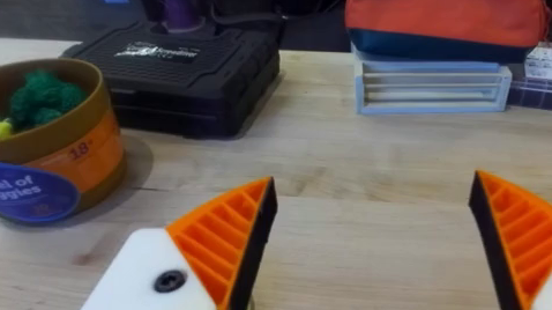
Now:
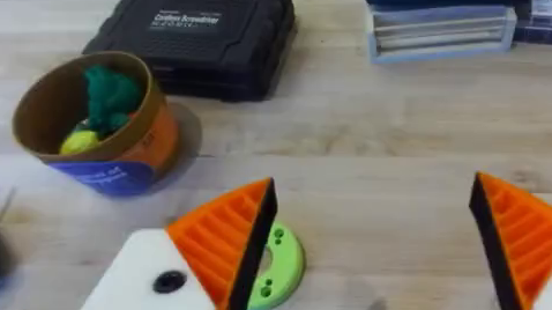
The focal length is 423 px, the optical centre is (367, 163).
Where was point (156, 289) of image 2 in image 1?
on the gripper
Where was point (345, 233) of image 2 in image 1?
[312, 283]
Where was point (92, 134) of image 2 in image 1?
[6, 126]
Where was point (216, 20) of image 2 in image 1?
[194, 54]
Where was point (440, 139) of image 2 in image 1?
[432, 187]
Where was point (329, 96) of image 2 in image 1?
[307, 140]
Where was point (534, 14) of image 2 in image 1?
[528, 76]
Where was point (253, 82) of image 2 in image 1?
[224, 115]
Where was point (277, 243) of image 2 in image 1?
hidden
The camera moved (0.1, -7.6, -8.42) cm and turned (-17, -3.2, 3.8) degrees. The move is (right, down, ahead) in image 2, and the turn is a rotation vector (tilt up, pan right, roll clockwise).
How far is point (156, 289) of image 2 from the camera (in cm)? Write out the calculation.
In image 1: it moves with the camera, so can't triangulate
Depth ≈ 11.4 cm
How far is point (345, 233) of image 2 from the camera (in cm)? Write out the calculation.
In image 1: (312, 283)
Lens distortion: small
Without the rotation = (312, 283) rotated by (17, 3.2, -3.8) degrees = (341, 157)
Parallax in y = 157 − 233 = -76 px
Pixels from centre = 157 − 163 = -6 px
Depth = (focal length × move down − pixels from centre × move ahead) ÷ parallax = (423 × (-7.6) − (-6) × (-8.42)) ÷ (-76) = (-3214.8 − 50.52) ÷ (-76) = -3265.32 ÷ (-76) = 43.0 cm
